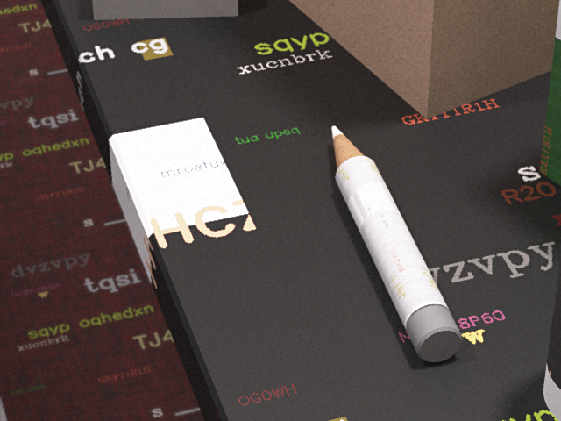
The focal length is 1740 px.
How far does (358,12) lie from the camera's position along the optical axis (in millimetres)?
795

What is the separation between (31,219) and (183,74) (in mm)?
1005

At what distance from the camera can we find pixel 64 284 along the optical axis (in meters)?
1.705

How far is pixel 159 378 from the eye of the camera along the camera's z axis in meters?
1.606

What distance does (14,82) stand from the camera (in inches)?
77.43

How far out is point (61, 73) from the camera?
1.981m

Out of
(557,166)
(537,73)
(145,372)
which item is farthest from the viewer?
(145,372)

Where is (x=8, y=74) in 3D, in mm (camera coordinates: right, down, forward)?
(-309, -155, 1980)

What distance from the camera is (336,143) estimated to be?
0.742 metres

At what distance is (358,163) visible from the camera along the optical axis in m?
0.721

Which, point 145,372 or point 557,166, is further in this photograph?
point 145,372

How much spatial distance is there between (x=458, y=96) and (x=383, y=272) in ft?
0.425

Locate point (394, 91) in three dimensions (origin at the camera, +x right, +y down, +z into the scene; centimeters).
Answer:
(5.2, -5.4, 79.0)

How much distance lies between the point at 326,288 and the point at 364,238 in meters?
0.027

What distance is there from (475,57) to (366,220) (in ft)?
0.372

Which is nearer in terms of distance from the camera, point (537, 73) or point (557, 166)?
point (557, 166)

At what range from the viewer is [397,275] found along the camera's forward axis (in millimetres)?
670

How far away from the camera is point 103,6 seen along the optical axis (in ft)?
2.729

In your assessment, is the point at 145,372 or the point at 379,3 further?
the point at 145,372

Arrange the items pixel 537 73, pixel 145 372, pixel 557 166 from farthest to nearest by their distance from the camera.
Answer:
pixel 145 372
pixel 537 73
pixel 557 166

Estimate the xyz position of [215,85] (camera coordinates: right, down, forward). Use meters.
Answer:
(-0.030, -0.057, 0.795)

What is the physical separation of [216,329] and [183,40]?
19.8cm

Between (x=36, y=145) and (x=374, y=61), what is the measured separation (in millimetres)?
1123
